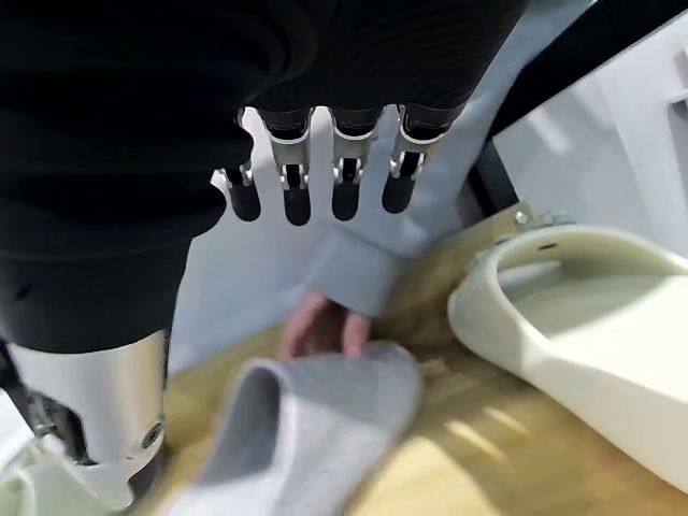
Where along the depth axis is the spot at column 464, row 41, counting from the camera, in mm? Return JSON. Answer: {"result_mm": 65}
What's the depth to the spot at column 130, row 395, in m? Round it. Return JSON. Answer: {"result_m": 0.08}
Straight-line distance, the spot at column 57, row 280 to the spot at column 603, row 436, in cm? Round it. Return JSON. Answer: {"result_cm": 21}
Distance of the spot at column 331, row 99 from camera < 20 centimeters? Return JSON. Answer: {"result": true}
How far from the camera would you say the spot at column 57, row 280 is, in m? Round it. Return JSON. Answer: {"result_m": 0.06}
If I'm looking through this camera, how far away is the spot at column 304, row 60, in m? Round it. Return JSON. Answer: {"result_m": 0.06}
